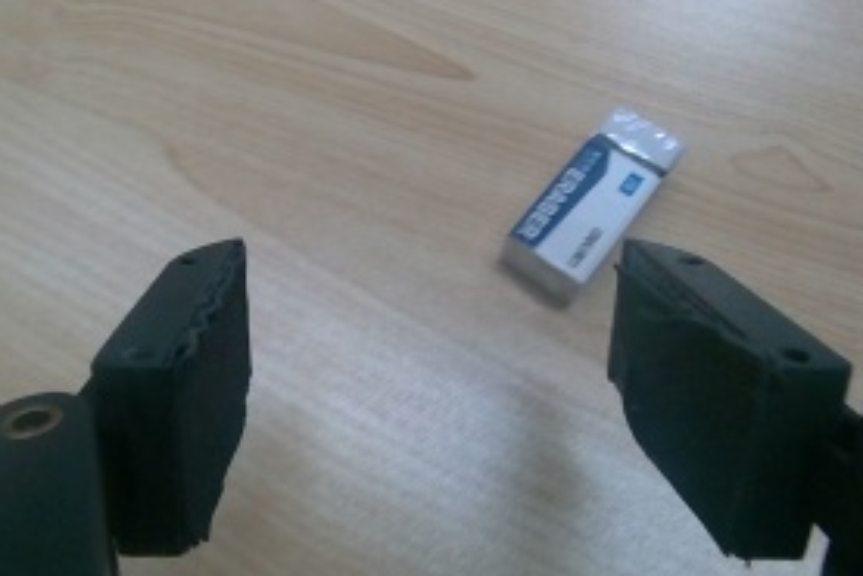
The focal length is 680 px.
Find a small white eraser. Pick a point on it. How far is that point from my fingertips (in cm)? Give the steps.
Where the fingertips would meet: at (426, 287), depth ≈ 11.2 cm
Small white eraser: at (568, 228), depth ≈ 13.5 cm
Forward = object depth - fingertip depth = 13.5 - 11.2 = 2.3 cm
Right of the fingertips ≈ 3.0 cm
Down from the fingertips ≈ -1.0 cm
Total distance = √(forward² + right² + down²) = √(2.3² + 3.0² + (-1.0)²) = 3.9 cm
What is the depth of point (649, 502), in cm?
12.1
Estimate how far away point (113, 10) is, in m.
0.180
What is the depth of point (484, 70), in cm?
16.8
